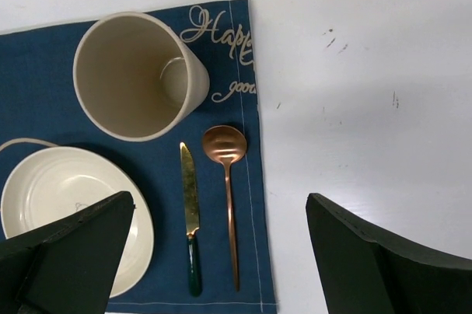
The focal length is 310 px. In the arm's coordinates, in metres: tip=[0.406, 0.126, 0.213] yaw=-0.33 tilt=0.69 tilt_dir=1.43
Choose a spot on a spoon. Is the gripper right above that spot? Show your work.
Spoon: pixel (224, 143)
Spot straight below the gripper: (253, 143)
Offset right in the image ≈ -0.029 m
Offset up in the image ≈ 0.003 m
Image right, in the arm's axes = (cos(yaw), sin(yaw)) = (cos(-0.33), sin(-0.33)) = (0.946, -0.324)
Image up, in the arm's axes = (-sin(yaw), cos(yaw)) = (0.324, 0.946)
Move = offset right × image right + offset up × image up = -0.029 × (0.946, -0.324) + 0.003 × (0.324, 0.946) = (-0.026, 0.012) m
Target = tip + move = (0.406, 0.126) + (-0.026, 0.012) = (0.380, 0.138) m
Length of the move = √((-0.026)² + 0.012²) = 0.029 m
Lined up (within 0.02 m)? 0.029 ≥ 0.02, so no
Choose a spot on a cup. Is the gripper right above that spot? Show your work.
Cup: pixel (139, 80)
Spot straight below the gripper: (253, 143)
Offset right in the image ≈ -0.104 m
Offset up in the image ≈ 0.066 m
Image right, in the arm's axes = (cos(yaw), sin(yaw)) = (cos(-0.33), sin(-0.33)) = (0.946, -0.324)
Image up, in the arm's axes = (-sin(yaw), cos(yaw)) = (0.324, 0.946)
Move = offset right × image right + offset up × image up = -0.104 × (0.946, -0.324) + 0.066 × (0.324, 0.946) = (-0.077, 0.096) m
Target = tip + move = (0.406, 0.126) + (-0.077, 0.096) = (0.329, 0.222) m
Length of the move = √((-0.077)² + 0.096²) = 0.123 m
Lined up (within 0.02 m)? 0.123 ≥ 0.02, so no
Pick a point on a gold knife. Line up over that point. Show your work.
Gold knife: pixel (190, 204)
Spot straight below the gripper: (253, 143)
Offset right in the image ≈ -0.073 m
Offset up in the image ≈ -0.075 m
Image right, in the arm's axes = (cos(yaw), sin(yaw)) = (cos(-0.33), sin(-0.33)) = (0.946, -0.324)
Image up, in the arm's axes = (-sin(yaw), cos(yaw)) = (0.324, 0.946)
Move = offset right × image right + offset up × image up = -0.073 × (0.946, -0.324) + (-0.075) × (0.324, 0.946) = (-0.093, -0.047) m
Target = tip + move = (0.406, 0.126) + (-0.093, -0.047) = (0.313, 0.079) m
Length of the move = √((-0.093)² + (-0.047)²) = 0.104 m
Lined up before the move (within 0.02 m)? 0.104 ≥ 0.02, so no
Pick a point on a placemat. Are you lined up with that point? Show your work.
Placemat: pixel (29, 112)
Spot straight below the gripper: (253, 143)
Offset right in the image ≈ -0.269 m
Offset up in the image ≈ 0.033 m
Image right, in the arm's axes = (cos(yaw), sin(yaw)) = (cos(-0.33), sin(-0.33)) = (0.946, -0.324)
Image up, in the arm's axes = (-sin(yaw), cos(yaw)) = (0.324, 0.946)
Move = offset right × image right + offset up × image up = -0.269 × (0.946, -0.324) + 0.033 × (0.324, 0.946) = (-0.244, 0.118) m
Target = tip + move = (0.406, 0.126) + (-0.244, 0.118) = (0.162, 0.244) m
Length of the move = √((-0.244)² + 0.118²) = 0.271 m
Lined up (within 0.02 m)? 0.271 ≥ 0.02, so no
